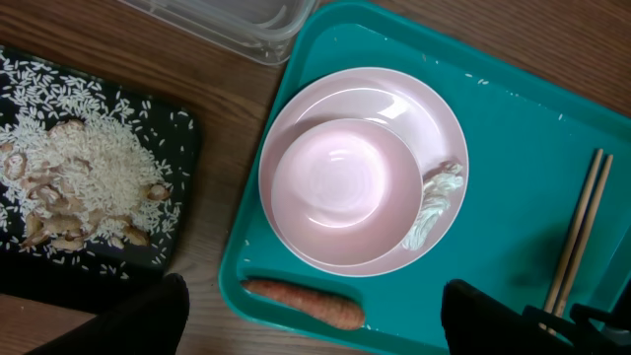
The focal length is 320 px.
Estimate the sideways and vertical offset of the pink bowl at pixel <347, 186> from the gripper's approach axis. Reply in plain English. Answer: In gripper coordinates, pointing the fingers straight at the pink bowl at pixel <347, 186> calls for a shift of 2.9 centimeters right and 6.4 centimeters down.
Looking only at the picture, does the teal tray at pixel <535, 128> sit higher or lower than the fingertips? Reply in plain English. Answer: In the picture, the teal tray at pixel <535, 128> appears higher than the fingertips.
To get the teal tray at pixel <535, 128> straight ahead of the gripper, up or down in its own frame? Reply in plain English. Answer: For pointing at the teal tray at pixel <535, 128>, the required vertical shift in gripper coordinates is down.
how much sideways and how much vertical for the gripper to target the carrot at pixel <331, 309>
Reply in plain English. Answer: Move 1.5 centimeters right and 17.3 centimeters down to align with the carrot.
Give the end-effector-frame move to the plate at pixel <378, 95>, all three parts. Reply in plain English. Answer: 5.3 centimeters right, 1.5 centimeters up and 20.8 centimeters forward to get there.
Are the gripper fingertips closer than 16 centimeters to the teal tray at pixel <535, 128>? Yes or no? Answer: no
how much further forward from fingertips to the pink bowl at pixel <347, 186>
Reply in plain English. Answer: 18.9 centimeters more.
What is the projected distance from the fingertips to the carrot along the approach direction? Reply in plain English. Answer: 14.7 centimeters more.
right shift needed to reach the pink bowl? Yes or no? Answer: yes
